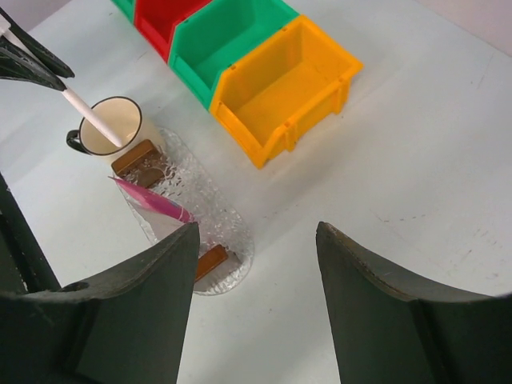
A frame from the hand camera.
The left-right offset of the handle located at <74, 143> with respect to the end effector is twenty-six centimetres to the left.
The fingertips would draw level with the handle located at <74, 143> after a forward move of twenty-four centimetres.
